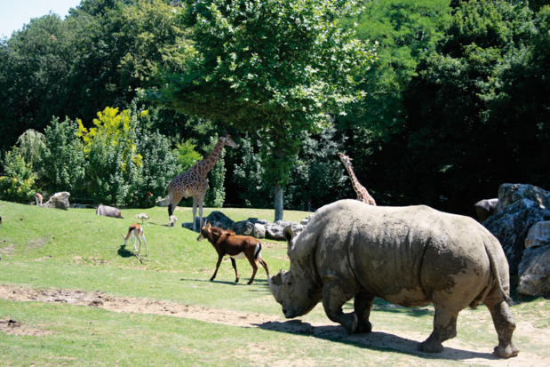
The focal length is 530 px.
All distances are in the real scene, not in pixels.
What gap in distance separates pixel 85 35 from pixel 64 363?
2297 inches

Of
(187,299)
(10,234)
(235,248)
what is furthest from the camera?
(10,234)

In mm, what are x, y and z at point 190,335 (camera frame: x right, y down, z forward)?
(-1472, 2649, 9305)

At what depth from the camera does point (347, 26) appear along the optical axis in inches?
1591

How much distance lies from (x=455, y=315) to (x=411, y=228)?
5.41 ft

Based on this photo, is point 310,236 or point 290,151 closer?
point 310,236

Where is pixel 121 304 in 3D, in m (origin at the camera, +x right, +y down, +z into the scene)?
(-3.48, 2.74, 12.09)

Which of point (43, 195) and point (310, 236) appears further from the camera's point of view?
point (43, 195)

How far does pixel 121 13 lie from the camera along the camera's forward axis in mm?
55750

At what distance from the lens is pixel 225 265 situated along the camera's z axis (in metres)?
20.1

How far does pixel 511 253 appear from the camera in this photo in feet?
52.5

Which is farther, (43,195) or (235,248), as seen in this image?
(43,195)

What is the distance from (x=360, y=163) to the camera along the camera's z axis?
1822 inches

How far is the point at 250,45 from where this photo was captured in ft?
89.5

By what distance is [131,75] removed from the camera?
165 ft

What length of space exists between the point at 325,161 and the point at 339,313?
37.5 meters

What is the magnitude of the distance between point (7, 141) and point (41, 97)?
6309 mm

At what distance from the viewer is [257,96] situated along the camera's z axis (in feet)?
88.8

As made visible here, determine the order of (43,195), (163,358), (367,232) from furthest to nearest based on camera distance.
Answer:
(43,195), (367,232), (163,358)

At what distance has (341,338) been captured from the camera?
33.1 feet

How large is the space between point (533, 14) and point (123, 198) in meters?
30.7

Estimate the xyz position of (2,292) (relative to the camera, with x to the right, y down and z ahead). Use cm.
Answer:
(-621, 249, 1215)

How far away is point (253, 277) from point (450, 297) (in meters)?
8.67
